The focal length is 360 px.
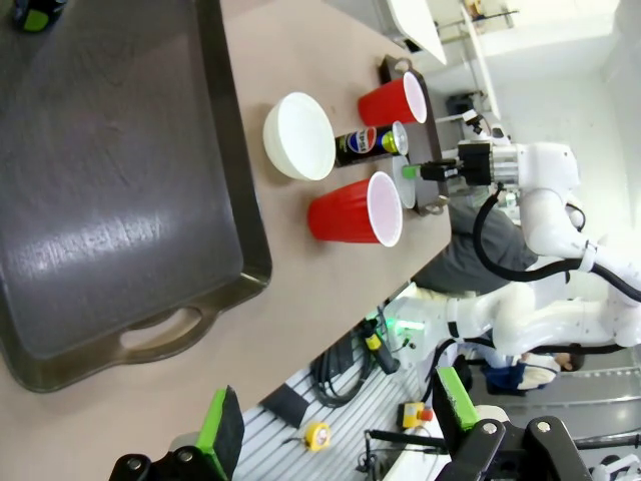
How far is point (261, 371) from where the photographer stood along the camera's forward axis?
427 mm

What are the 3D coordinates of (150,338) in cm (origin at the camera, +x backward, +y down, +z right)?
(-31.5, 8.5, -15.4)

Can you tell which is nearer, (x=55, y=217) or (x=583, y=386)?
(x=55, y=217)

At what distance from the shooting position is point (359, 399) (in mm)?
869

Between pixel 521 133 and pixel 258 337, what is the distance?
14.918 ft

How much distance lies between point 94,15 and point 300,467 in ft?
2.744

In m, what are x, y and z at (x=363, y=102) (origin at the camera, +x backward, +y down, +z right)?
(-0.633, -0.270, 0.093)

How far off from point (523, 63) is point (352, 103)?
390.0cm

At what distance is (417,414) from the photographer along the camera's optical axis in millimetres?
1047

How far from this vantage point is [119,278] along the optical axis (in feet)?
0.961

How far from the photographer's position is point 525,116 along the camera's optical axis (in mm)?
3748

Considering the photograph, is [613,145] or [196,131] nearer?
[196,131]

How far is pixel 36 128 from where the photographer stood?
224 millimetres

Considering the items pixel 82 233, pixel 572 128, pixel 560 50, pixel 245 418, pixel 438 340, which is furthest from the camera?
pixel 572 128

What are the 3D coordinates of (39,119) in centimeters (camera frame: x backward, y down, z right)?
(-22.5, -10.6, -22.5)

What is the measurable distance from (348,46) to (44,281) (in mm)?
649

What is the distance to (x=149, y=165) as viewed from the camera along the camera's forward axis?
0.325 m

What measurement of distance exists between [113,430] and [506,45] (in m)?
4.169

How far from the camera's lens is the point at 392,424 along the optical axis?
1000 millimetres

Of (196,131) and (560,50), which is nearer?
(196,131)

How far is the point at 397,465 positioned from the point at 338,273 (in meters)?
0.649

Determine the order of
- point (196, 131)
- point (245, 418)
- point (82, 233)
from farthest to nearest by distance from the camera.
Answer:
point (245, 418), point (196, 131), point (82, 233)

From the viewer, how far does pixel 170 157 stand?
34.7cm
